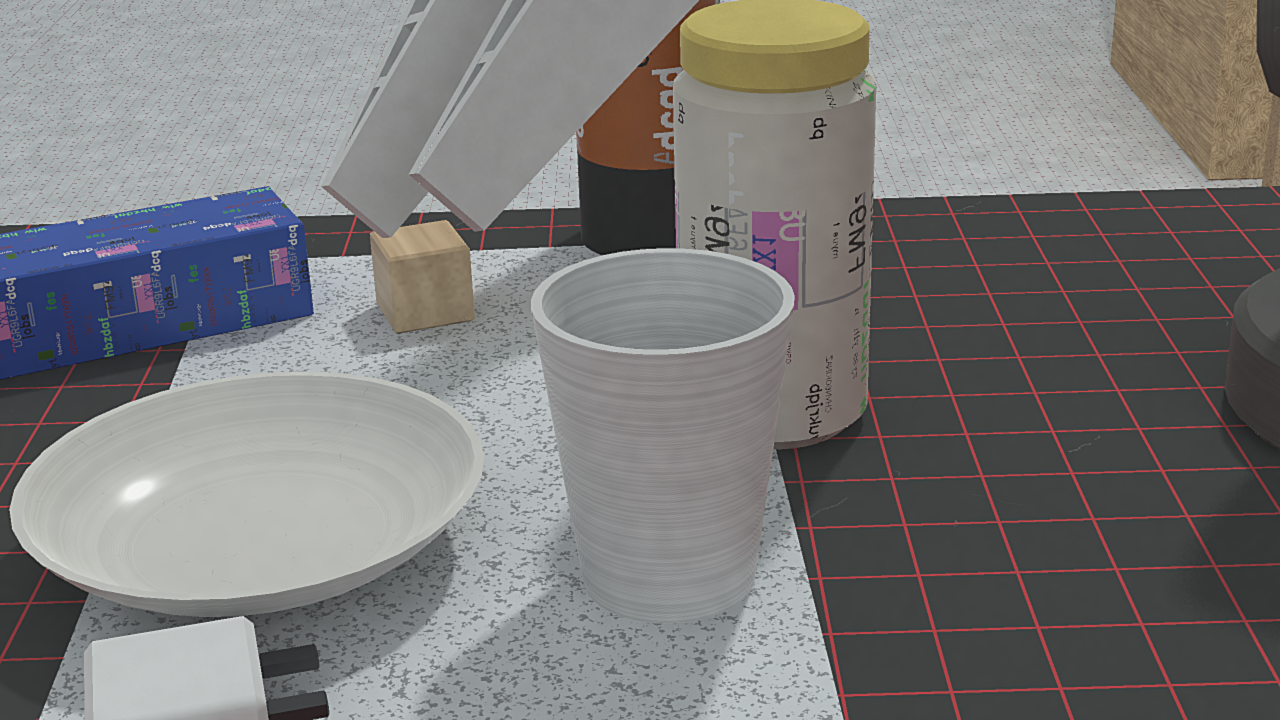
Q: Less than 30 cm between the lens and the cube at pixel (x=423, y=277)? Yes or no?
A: No.
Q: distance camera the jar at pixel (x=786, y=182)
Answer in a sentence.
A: From the viewpoint of this photo, the jar at pixel (x=786, y=182) is 57.2 cm away.
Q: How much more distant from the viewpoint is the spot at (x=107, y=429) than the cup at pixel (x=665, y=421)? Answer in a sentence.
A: The range offset of the spot at (x=107, y=429) beyond the cup at pixel (x=665, y=421) is 10.5 cm.
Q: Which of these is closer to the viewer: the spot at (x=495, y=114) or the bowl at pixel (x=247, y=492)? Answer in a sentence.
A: When the spot at (x=495, y=114) and the bowl at pixel (x=247, y=492) are compared by distance to the camera, the closer is the spot at (x=495, y=114).
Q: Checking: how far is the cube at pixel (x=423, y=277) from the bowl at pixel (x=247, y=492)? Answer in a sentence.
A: From the cube at pixel (x=423, y=277) to the bowl at pixel (x=247, y=492) it is 13.9 cm.
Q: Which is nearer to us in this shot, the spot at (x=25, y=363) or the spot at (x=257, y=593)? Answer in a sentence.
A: Of the spot at (x=25, y=363) and the spot at (x=257, y=593), the one in front from the camera's view is the spot at (x=257, y=593).
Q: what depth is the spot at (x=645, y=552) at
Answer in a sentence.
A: The range from the camera to the spot at (x=645, y=552) is 51.4 cm.
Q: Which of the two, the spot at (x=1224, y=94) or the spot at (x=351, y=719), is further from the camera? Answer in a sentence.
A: In terms of distance to the camera, between the spot at (x=1224, y=94) and the spot at (x=351, y=719) the larger belongs to the spot at (x=1224, y=94).
